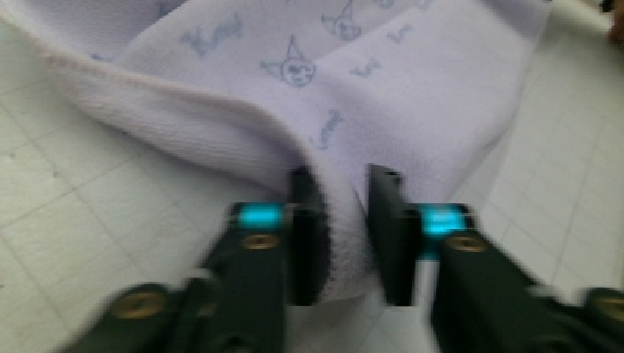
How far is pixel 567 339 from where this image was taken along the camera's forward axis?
0.151ft

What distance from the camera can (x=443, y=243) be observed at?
0.069 meters

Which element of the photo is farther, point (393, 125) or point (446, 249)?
point (393, 125)

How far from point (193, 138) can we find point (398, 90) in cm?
10.0

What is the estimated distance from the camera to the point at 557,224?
146 mm

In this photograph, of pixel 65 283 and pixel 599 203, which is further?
pixel 599 203

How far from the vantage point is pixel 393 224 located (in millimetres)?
75

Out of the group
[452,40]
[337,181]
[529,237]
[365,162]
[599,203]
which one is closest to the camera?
[337,181]

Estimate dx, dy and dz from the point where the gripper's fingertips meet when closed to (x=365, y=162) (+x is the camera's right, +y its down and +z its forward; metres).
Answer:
(0.010, -0.013, 0.004)

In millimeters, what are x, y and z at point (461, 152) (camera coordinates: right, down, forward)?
(64, -10, 136)

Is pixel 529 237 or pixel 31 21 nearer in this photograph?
pixel 31 21

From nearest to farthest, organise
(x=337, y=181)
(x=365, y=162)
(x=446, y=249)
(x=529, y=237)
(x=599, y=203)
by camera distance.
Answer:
(x=446, y=249) < (x=337, y=181) < (x=365, y=162) < (x=529, y=237) < (x=599, y=203)

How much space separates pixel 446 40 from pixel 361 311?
0.551 ft

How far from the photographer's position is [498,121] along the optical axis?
0.167 metres

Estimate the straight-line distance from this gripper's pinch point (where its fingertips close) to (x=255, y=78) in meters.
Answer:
0.059

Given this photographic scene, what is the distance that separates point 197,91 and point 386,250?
7.0 centimetres

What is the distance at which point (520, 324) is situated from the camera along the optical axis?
0.048m

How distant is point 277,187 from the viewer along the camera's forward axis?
3.88 inches

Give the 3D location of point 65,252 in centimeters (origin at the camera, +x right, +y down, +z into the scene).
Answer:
(-7.0, 2.1, 8.9)

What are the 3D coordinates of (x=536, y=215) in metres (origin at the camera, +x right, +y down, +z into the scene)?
(0.103, 0.018, 0.146)

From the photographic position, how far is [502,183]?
152mm

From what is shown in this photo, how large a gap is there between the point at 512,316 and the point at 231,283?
0.152 feet

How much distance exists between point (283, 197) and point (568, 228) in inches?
5.39

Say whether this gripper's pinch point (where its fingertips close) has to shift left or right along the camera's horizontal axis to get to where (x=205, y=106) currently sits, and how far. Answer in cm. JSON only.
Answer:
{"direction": "left", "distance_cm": 4.2}

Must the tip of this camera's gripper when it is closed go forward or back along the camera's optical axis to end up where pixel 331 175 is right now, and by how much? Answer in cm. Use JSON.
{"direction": "back", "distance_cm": 2.3}

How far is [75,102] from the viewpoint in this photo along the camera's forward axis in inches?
3.91

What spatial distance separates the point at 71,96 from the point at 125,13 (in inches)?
1.59
